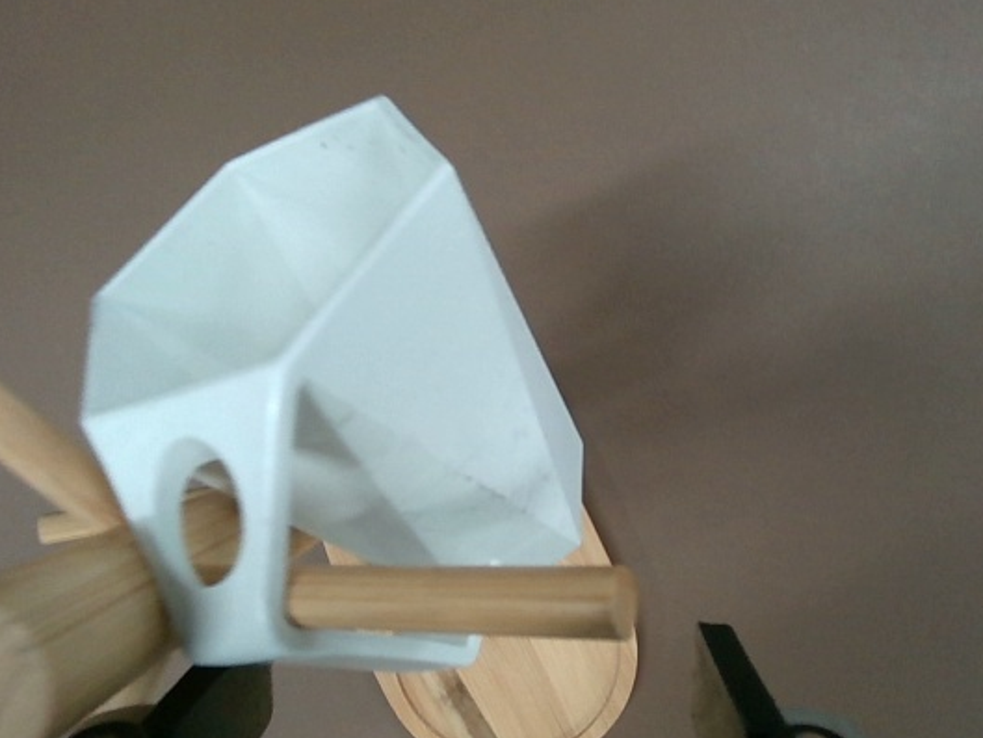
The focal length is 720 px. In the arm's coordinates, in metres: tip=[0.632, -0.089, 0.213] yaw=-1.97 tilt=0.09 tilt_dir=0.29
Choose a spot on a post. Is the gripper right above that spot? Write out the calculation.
Post: at (38, 647)
Where the gripper would land: (530, 503)
Offset right in the image: about -0.050 m
Offset up in the image: about 0.032 m, ignoring height (the point only appears below the landing spot because of the viewpoint)
Image right, in the arm's axes = (cos(yaw), sin(yaw)) = (cos(-1.97), sin(-1.97)) = (-0.389, -0.921)
Image up, in the arm's axes = (-sin(yaw), cos(yaw)) = (0.921, -0.389)
Move = offset right * image right + offset up * image up = -0.050 * (-0.389, -0.921) + 0.032 * (0.921, -0.389) = (0.049, 0.034) m
Goal = tip + move = (0.632, -0.089) + (0.049, 0.034) = (0.681, -0.055) m
Distance to move = sqrt(0.049^2 + 0.034^2) = 0.060 m
Lined up (within 0.02 m)? 0.060 >= 0.02, so no
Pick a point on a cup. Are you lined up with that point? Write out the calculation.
Cup: at (344, 434)
Where the gripper would land: (530, 503)
Offset right in the image: about -0.016 m
Offset up in the image: about 0.057 m
Image right, in the arm's axes = (cos(yaw), sin(yaw)) = (cos(-1.97), sin(-1.97)) = (-0.389, -0.921)
Image up, in the arm's axes = (-sin(yaw), cos(yaw)) = (0.921, -0.389)
Move = offset right * image right + offset up * image up = -0.016 * (-0.389, -0.921) + 0.057 * (0.921, -0.389) = (0.059, -0.007) m
Goal = tip + move = (0.632, -0.089) + (0.059, -0.007) = (0.691, -0.096) m
Distance to move = sqrt(0.059^2 + (-0.007)^2) = 0.059 m
Lined up (within 0.02 m)? 0.059 >= 0.02, so no
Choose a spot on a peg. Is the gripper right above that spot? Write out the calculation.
Peg: at (467, 601)
Where the gripper would land: (530, 503)
Offset right in the image: about 0.006 m, ignoring height (the point only appears left of the landing spot because of the viewpoint)
Offset up in the image: about 0.034 m, ignoring height (the point only appears below the landing spot because of the viewpoint)
Image right, in the arm's axes = (cos(yaw), sin(yaw)) = (cos(-1.97), sin(-1.97)) = (-0.389, -0.921)
Image up, in the arm's axes = (-sin(yaw), cos(yaw)) = (0.921, -0.389)
Move = offset right * image right + offset up * image up = 0.006 * (-0.389, -0.921) + 0.034 * (0.921, -0.389) = (0.029, -0.019) m
Goal = tip + move = (0.632, -0.089) + (0.029, -0.019) = (0.661, -0.108) m
Distance to move = sqrt(0.029^2 + (-0.019)^2) = 0.035 m
Lined up (within 0.02 m)? 0.035 >= 0.02, so no
